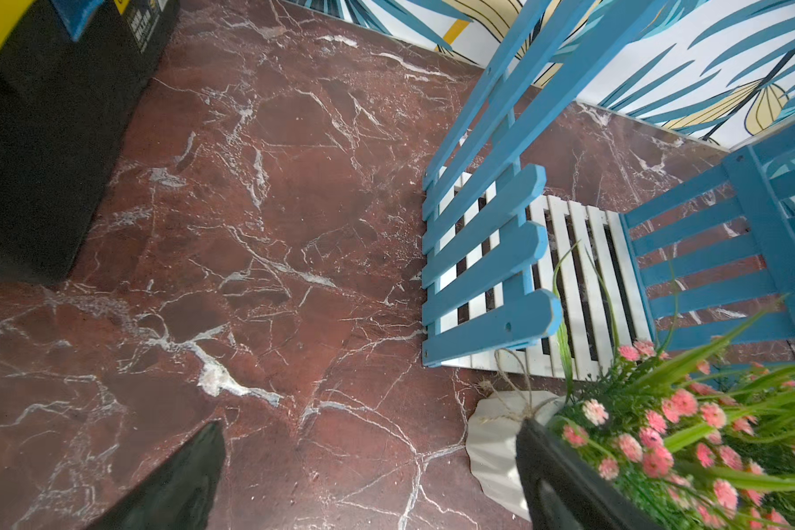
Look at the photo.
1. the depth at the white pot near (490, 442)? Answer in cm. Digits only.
24.0
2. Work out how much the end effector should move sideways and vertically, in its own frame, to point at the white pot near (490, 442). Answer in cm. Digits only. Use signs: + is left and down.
-9.8, 14.2
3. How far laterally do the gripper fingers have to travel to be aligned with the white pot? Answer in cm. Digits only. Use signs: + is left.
-9.8
